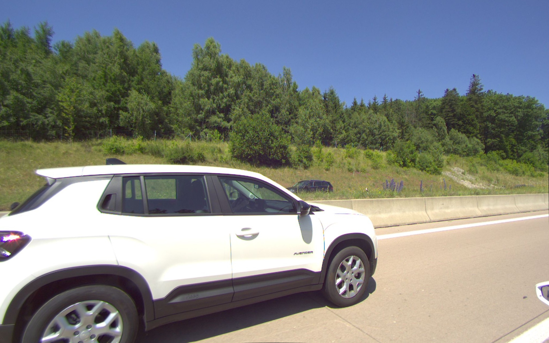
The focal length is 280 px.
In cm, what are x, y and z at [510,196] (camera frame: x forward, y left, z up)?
(1336, -1108, -104)

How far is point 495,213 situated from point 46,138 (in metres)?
42.0

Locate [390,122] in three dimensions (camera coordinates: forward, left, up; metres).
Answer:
(74.14, -30.01, 12.99)

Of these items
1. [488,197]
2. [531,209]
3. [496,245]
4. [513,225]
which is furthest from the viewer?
[531,209]

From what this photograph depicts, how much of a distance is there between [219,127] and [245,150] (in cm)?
1272

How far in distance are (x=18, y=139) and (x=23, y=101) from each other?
14.7ft

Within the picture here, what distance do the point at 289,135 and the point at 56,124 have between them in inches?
1204

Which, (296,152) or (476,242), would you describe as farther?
(296,152)

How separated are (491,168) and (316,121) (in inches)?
2031

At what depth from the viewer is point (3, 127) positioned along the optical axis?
31178 millimetres

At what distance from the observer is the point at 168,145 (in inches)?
1388

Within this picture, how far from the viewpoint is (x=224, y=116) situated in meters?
46.2

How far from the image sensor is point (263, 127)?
38.0m

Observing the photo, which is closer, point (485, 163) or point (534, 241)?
point (534, 241)

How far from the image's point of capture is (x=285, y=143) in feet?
133

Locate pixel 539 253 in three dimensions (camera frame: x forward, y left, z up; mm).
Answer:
(5557, -5189, -1517)

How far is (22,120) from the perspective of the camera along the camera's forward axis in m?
29.0

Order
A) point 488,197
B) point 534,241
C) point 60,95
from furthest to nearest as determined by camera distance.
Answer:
point 60,95 > point 488,197 > point 534,241

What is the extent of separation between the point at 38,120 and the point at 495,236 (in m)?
38.3

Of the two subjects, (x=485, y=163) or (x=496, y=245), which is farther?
(x=485, y=163)

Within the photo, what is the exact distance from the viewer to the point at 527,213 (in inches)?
467

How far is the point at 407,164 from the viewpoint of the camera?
55.3 m

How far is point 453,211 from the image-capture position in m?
10.6
